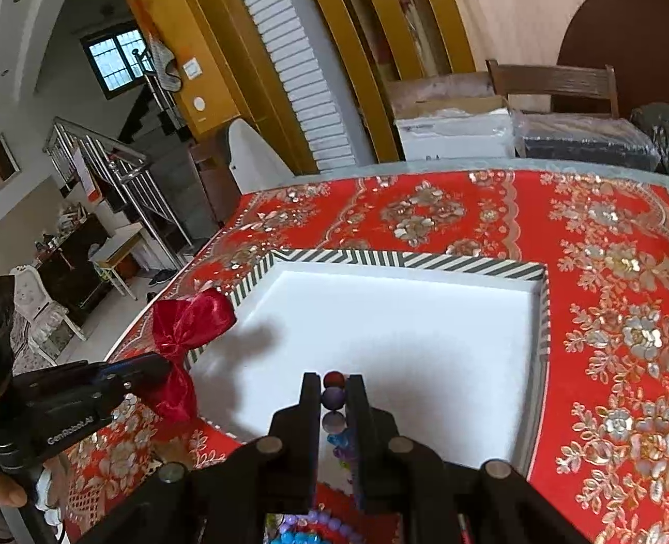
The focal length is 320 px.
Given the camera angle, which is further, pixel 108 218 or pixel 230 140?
pixel 108 218

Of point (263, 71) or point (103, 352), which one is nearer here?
point (263, 71)

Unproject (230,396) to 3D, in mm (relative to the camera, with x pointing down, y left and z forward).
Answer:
(124, 105, 289)

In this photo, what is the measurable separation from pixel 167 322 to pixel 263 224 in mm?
396

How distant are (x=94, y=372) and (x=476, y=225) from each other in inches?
17.14

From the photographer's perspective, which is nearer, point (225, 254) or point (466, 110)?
point (225, 254)

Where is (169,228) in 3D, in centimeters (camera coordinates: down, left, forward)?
(-37.4, 132.4, 230.6)

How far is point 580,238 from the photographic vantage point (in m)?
0.296

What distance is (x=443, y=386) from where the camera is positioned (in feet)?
0.747

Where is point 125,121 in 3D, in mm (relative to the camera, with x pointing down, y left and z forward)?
(-2275, 2981, 3494)

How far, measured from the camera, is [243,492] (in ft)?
0.182

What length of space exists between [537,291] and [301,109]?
1.142m

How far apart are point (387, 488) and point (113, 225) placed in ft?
11.411

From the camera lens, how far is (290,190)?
2.143 feet

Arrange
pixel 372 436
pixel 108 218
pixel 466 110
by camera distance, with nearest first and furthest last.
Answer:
pixel 372 436, pixel 466 110, pixel 108 218

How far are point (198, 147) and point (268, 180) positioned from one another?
1.364 ft

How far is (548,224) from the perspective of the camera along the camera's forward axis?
0.335m

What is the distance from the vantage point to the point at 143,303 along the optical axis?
230.4cm

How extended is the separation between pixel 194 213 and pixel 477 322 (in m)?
2.756

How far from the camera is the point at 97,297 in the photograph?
2.722m

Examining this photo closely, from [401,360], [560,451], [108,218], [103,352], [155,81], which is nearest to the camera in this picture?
[560,451]

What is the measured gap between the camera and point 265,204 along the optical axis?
2.222 feet

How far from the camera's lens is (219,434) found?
25.9cm
